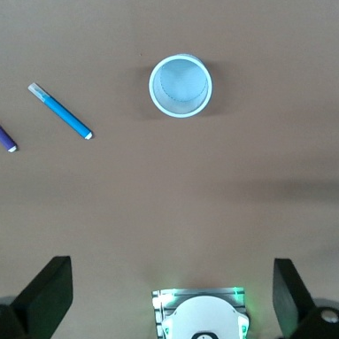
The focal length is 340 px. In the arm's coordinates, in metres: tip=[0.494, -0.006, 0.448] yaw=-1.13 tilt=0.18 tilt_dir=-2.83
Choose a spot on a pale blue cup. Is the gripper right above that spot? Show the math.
Pale blue cup: at (178, 85)
Going straight down, the gripper lands at: (195, 112)
Offset right in the picture ~ -0.028 m
Offset up in the picture ~ 0.029 m
Picture right, in the arm's axes = (cos(yaw), sin(yaw)) = (cos(-1.13), sin(-1.13)) = (0.427, -0.904)
Picture up, in the arm's axes = (-sin(yaw), cos(yaw)) = (0.904, 0.427)
Move = offset right * picture right + offset up * picture up = -0.028 * (0.427, -0.904) + 0.029 * (0.904, 0.427) = (0.014, 0.038) m
New position = tip + move = (0.494, -0.006) + (0.014, 0.038) = (0.508, 0.032) m
Distance to move = sqrt(0.014**2 + 0.038**2) = 0.040 m
Lined up (within 0.02 m)? 0.040 >= 0.02, so no
